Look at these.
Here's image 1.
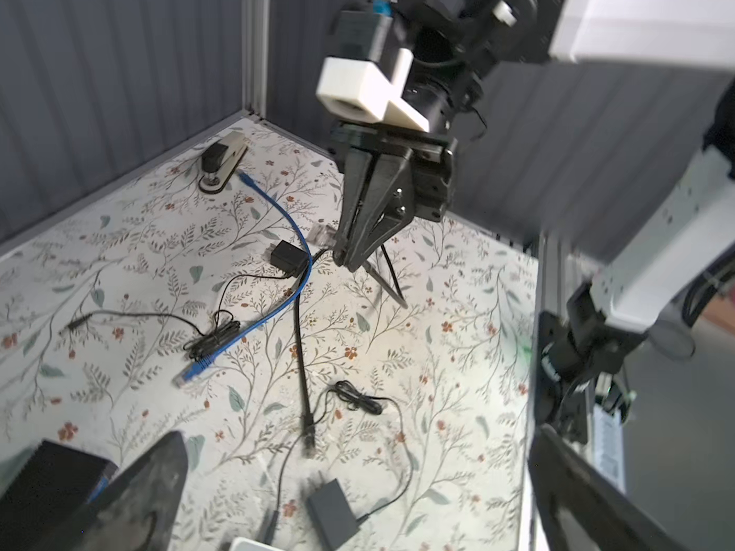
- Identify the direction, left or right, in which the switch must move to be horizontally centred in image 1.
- Right
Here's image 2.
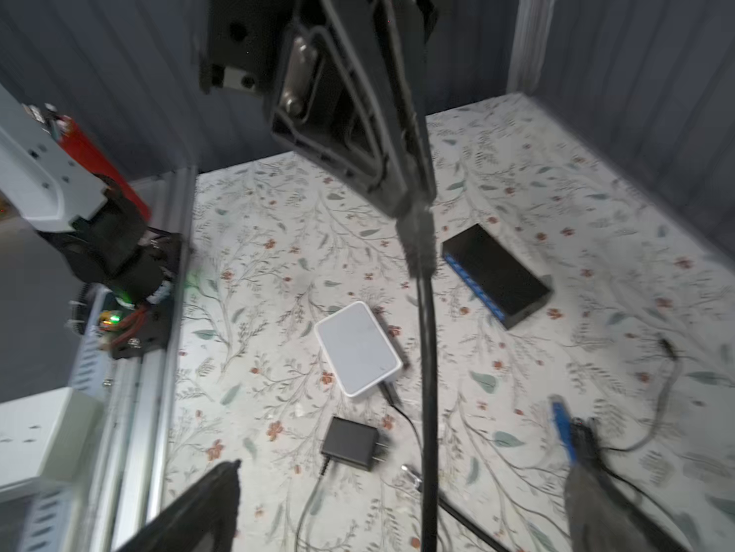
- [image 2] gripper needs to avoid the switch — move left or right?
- Left
